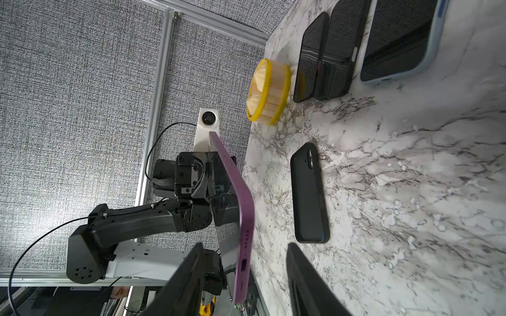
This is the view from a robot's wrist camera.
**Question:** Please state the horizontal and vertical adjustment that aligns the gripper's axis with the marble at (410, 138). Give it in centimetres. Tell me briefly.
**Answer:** Move the gripper 15.9 cm right and 2.3 cm up.

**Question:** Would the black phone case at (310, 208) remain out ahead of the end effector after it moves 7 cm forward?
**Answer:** yes

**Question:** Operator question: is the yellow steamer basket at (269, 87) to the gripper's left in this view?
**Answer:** no

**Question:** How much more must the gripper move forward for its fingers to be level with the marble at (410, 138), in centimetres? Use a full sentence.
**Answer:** The approach-axis offset between the TCP and the marble at (410, 138) is 9.2 cm.

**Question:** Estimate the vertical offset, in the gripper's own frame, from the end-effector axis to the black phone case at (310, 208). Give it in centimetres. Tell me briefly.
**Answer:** Move 11.8 cm down.

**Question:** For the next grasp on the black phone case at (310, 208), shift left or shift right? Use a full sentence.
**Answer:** Relative to the end effector, the black phone case at (310, 208) falls on the right.

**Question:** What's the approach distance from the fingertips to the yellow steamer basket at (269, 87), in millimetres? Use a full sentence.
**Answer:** The along-axis distance from the fingertips to the yellow steamer basket at (269, 87) works out to 390 mm.

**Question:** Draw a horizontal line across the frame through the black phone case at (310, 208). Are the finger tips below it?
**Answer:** Yes.

